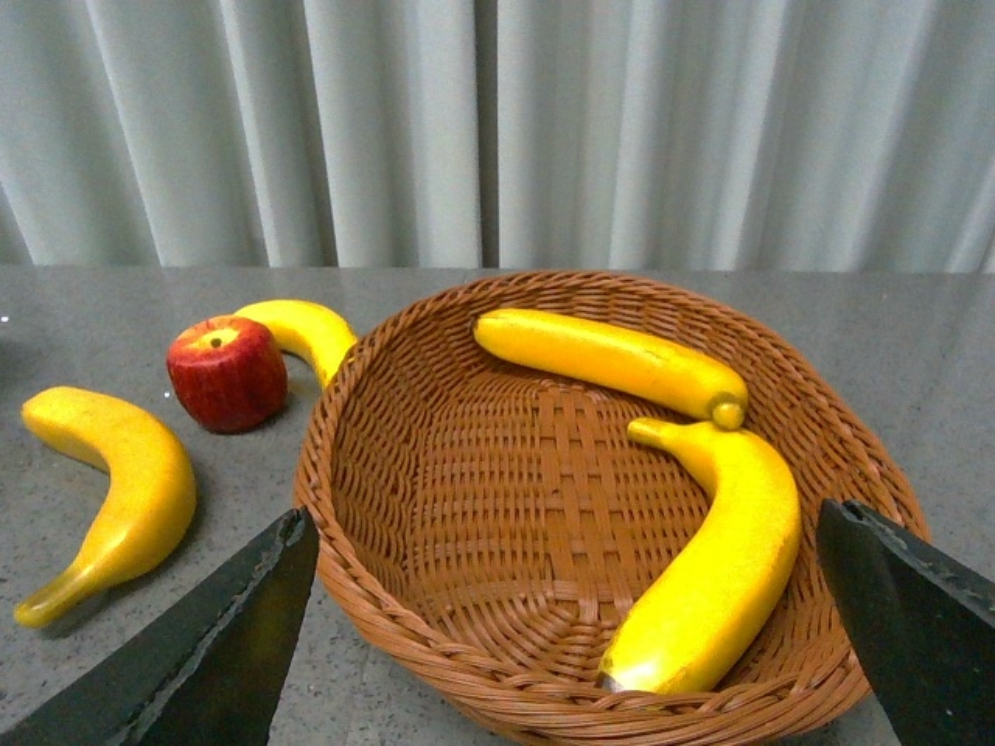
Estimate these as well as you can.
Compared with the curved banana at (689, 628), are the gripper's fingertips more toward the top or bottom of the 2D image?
Top
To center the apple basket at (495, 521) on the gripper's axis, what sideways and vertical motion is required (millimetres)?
Left by 10 mm, then down by 145 mm
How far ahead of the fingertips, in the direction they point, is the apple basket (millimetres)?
About 155 mm
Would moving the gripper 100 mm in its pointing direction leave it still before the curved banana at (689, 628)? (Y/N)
N
